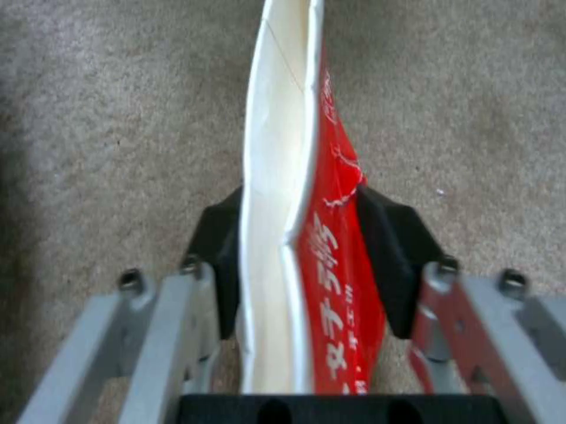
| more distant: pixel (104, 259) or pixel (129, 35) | pixel (129, 35) |
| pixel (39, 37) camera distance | 226 millimeters |
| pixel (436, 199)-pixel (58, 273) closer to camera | pixel (58, 273) |
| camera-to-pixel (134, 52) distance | 228 millimeters |
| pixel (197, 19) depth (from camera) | 247 millimeters |
